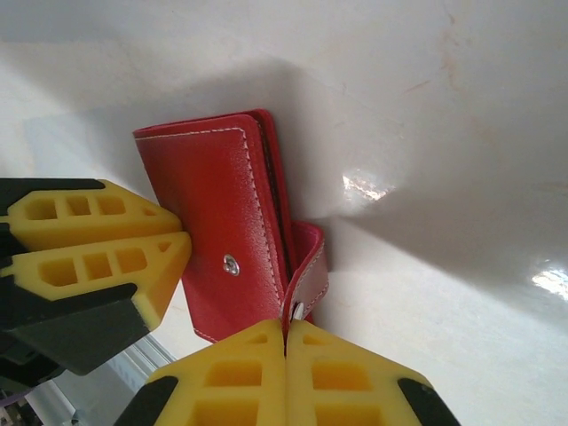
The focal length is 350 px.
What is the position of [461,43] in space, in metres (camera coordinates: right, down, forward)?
(0.041, -0.039, 0.079)

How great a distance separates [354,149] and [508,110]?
1.59 inches

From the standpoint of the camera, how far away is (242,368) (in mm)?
71

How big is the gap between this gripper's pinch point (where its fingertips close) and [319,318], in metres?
0.054

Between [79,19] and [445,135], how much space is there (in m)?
0.177

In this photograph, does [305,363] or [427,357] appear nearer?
[305,363]

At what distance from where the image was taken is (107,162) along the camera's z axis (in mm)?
206

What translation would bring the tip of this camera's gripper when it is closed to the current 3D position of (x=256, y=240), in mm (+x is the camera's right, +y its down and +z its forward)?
(-10, -24, 27)

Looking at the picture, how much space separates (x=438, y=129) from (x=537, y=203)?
2.9cm

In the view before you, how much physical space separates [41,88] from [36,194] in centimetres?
13.3

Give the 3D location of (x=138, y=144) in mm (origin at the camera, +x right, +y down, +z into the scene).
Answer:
(-62, -30, 149)

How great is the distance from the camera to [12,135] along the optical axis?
0.956 feet

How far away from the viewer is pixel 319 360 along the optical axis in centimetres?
7.0

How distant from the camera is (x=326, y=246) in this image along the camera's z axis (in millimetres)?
127

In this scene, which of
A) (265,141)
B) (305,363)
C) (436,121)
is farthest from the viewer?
(265,141)

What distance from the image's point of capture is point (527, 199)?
3.26 inches

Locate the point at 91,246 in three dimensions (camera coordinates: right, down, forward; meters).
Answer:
(-0.069, 0.012, 0.126)

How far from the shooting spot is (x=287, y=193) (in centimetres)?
12.9

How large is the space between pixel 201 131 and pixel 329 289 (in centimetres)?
7.5

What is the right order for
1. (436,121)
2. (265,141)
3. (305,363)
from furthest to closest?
(265,141)
(436,121)
(305,363)

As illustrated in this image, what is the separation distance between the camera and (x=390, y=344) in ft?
0.415

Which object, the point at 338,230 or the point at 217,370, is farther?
the point at 338,230

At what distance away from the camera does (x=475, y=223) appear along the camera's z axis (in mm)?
92

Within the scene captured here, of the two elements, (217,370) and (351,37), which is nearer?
(217,370)

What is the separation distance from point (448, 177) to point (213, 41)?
91 millimetres

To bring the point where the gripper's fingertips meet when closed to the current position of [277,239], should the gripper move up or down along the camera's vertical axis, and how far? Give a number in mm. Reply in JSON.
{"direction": "up", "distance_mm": 25}

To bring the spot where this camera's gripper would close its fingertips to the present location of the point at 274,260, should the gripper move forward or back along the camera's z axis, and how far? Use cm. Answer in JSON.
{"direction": "forward", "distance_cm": 2.5}
